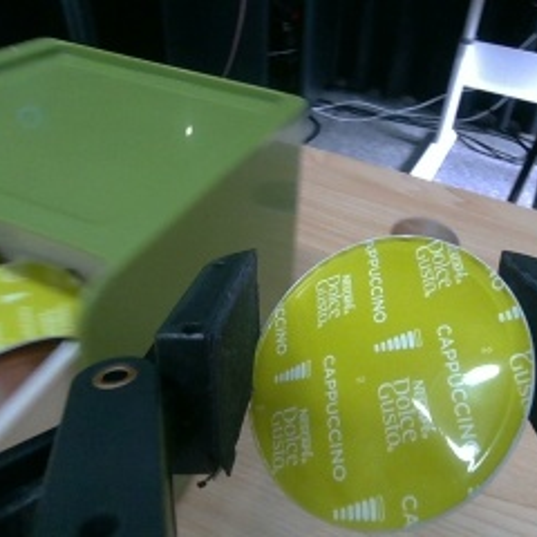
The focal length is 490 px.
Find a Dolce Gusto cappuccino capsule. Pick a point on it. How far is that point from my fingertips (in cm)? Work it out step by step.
Where the fingertips would meet: at (366, 296), depth ≈ 11.2 cm
Dolce Gusto cappuccino capsule: at (392, 374), depth ≈ 7.5 cm
Forward = object depth − fingertip depth = 7.5 − 11.2 = -3.7 cm
Right of the fingertips ≈ 0.1 cm
Down from the fingertips ≈ 1.0 cm
Total distance = √(forward² + right² + down²) = √((-3.7)² + 0.1² + 1.0²) = 3.8 cm
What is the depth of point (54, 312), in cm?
16.9
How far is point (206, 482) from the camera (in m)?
0.205
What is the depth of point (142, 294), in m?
0.126
